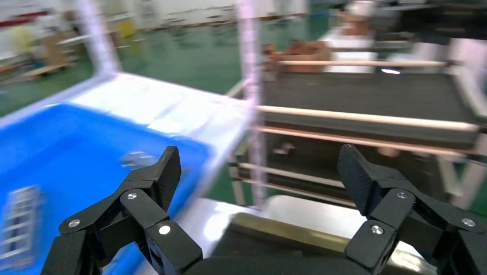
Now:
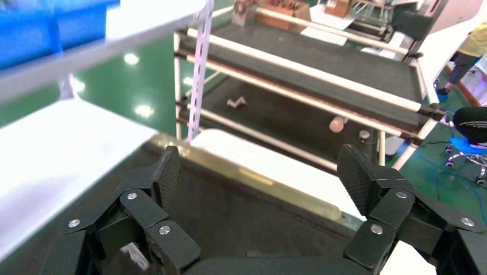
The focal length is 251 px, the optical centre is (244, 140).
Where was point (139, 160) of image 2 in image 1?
[228, 240]
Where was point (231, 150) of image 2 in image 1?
[297, 213]
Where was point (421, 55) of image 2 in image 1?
[455, 63]
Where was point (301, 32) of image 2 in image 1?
[327, 70]
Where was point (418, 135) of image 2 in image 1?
[477, 151]
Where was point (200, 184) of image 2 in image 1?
[281, 253]
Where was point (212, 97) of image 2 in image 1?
hidden
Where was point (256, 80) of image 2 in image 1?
[300, 132]
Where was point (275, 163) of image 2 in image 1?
[340, 217]
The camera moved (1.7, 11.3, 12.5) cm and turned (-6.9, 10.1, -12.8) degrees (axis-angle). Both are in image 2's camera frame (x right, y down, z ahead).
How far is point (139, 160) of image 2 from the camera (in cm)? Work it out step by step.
Match in image 1: (228, 240)
Lens distortion: small
With the camera's turn undone = (228, 240) rotated by (6.9, -10.1, 12.8) degrees = (166, 199)
Shift in y = 199 - 160 = 39 px
Pixels from centre = 199 - 140 = 59 px
Depth = (focal length * move down - pixels from centre * move ahead) / shift = (251 * 11.3 - 59 * 12.5) / 39 = (2836.3 - 737.5) / 39 = 2098.8 / 39 = 53.8 cm
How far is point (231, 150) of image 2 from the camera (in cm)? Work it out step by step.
Match in image 1: (297, 213)
Lens distortion: small
With the camera's turn undone = (297, 213) rotated by (6.9, -10.1, 12.8) degrees = (238, 185)
Shift in y = 185 - 150 = 35 px
Pixels from centre = 185 - 140 = 45 px
Depth = (focal length * move down - pixels from centre * move ahead) / shift = (251 * 11.3 - 45 * 12.5) / 35 = (2836.3 - 562.5) / 35 = 2273.8 / 35 = 65.0 cm
